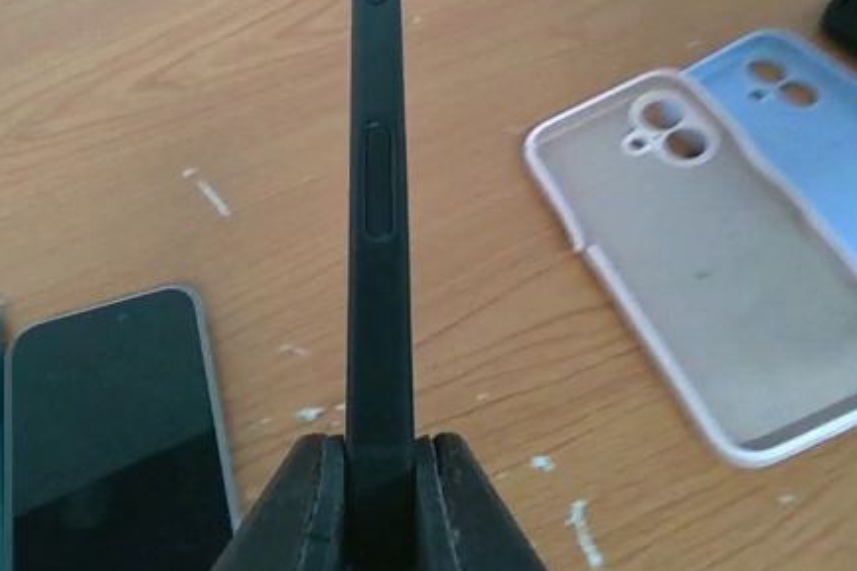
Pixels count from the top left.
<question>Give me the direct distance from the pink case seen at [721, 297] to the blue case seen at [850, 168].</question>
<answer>Roughly 3.6in</answer>
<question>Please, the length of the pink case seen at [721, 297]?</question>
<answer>Roughly 6.1in</answer>
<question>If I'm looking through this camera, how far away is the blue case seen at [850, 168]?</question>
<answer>Roughly 12.1in</answer>
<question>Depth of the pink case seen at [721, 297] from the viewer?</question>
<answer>Roughly 10.7in</answer>
